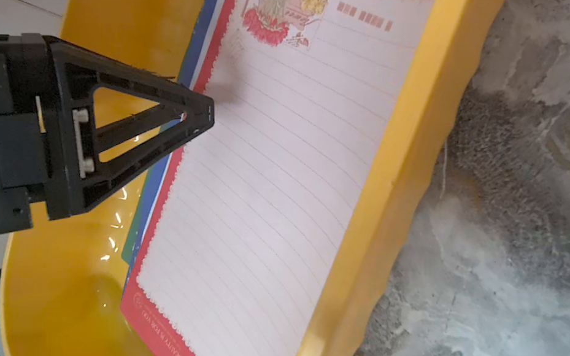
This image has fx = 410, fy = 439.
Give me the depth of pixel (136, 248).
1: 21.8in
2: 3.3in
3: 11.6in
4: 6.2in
3
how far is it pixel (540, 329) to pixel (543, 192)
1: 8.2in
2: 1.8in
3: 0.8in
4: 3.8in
2
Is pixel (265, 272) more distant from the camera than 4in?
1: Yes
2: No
1
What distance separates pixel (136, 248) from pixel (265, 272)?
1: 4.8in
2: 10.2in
1
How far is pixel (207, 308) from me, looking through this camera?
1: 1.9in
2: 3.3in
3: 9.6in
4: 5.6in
3
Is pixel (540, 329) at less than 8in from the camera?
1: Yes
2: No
1
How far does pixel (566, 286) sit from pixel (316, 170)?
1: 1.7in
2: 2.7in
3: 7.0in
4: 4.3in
4
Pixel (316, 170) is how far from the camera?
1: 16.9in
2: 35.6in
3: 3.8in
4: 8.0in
4
